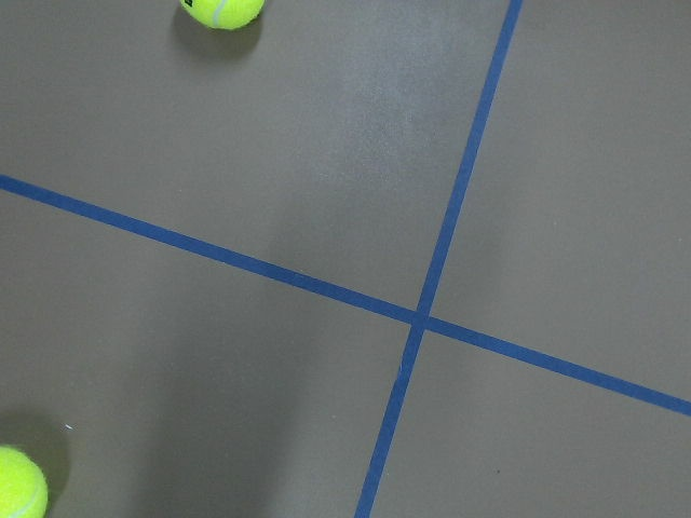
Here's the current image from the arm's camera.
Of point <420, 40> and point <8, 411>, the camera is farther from point <420, 40>.
